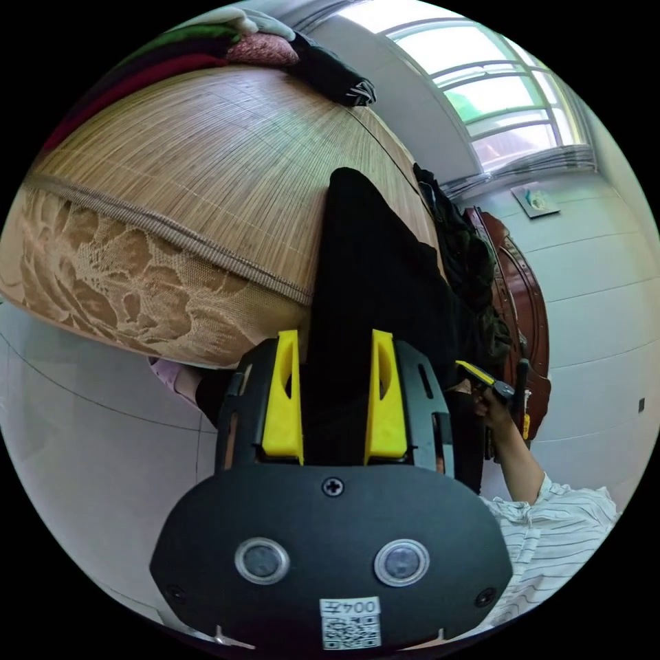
How far into the scene is the spot at pixel (260, 267), counting from the camera in metres? Answer in a sentence.
The range from the camera to the spot at pixel (260, 267) is 0.170 m.
Can you tell how far the spot at pixel (297, 194) is from the camera in metres? Answer in a sentence.
Measured from the camera, the spot at pixel (297, 194) is 0.215 m away.
does the spot at pixel (188, 388) sit further than 0.4 m away from the lens
Yes or no?
Yes
Straight-line distance, the spot at pixel (431, 465) to the spot at pixel (324, 273) in metres? Answer in a sentence.
A string stretched from the spot at pixel (431, 465) to the spot at pixel (324, 273) would measure 0.193 m.
